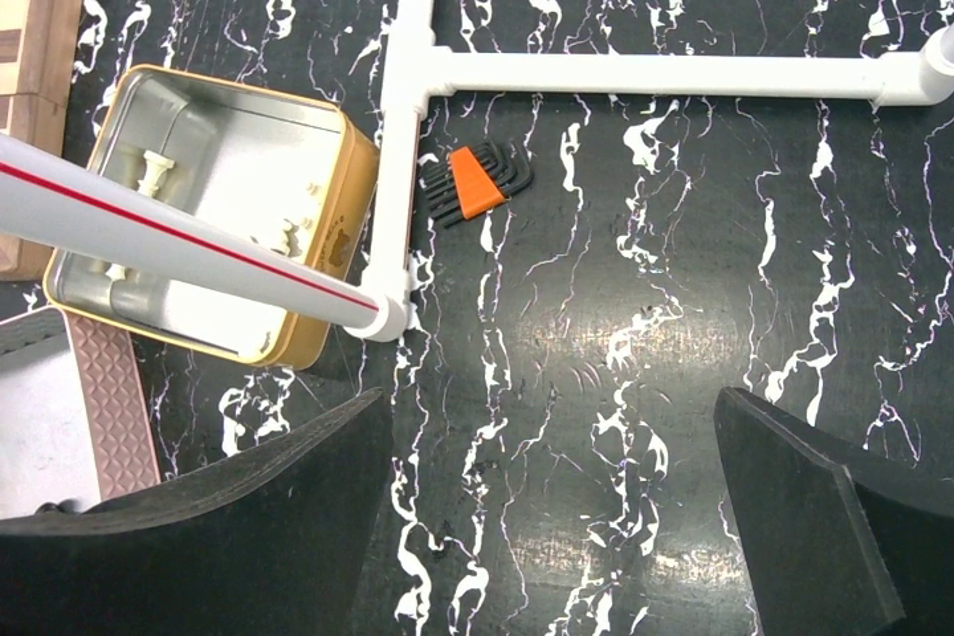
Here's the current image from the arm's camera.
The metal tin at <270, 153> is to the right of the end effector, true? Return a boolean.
False
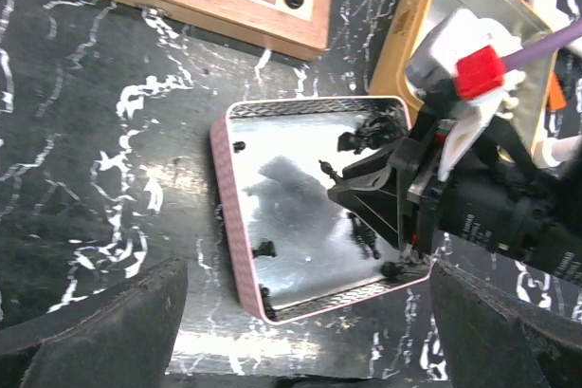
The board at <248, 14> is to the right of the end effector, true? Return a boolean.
False
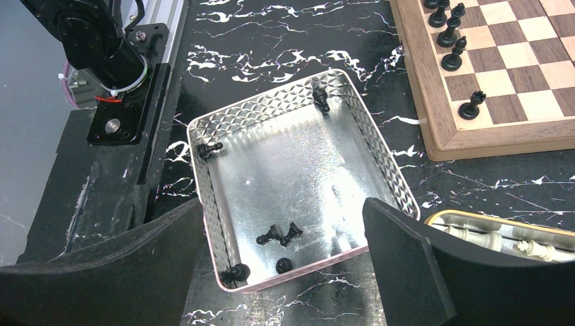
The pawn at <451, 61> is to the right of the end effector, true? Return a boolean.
True
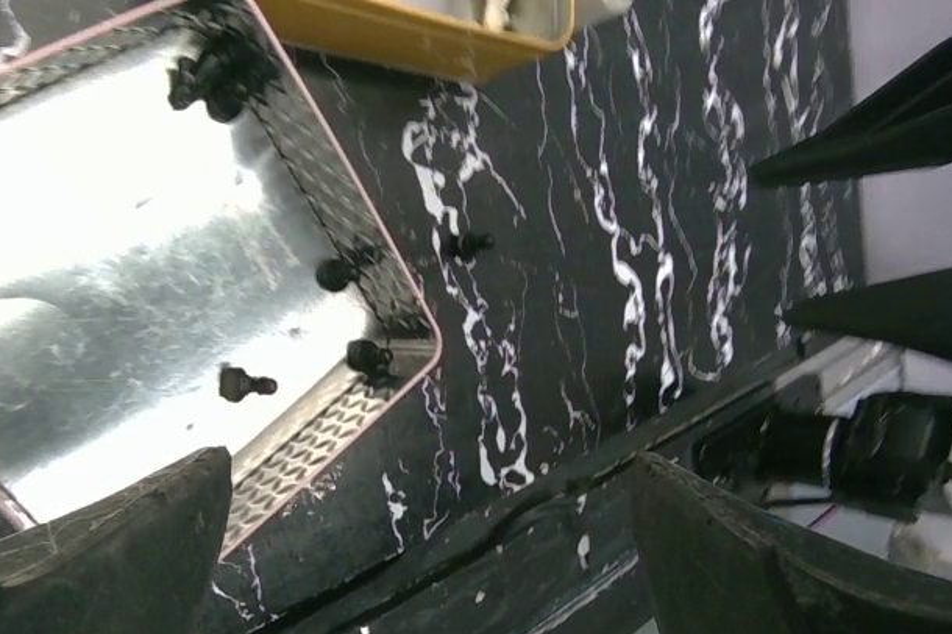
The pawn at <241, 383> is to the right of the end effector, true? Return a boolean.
False
